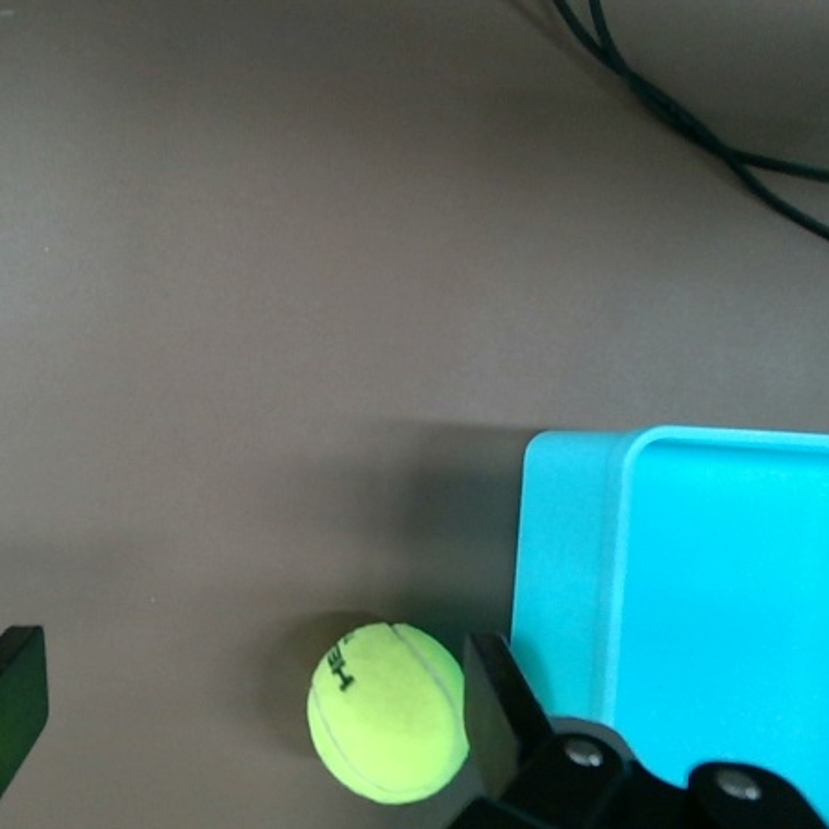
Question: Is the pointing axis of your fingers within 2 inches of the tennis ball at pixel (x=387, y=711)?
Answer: no

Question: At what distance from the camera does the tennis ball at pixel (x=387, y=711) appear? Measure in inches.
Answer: 10 inches

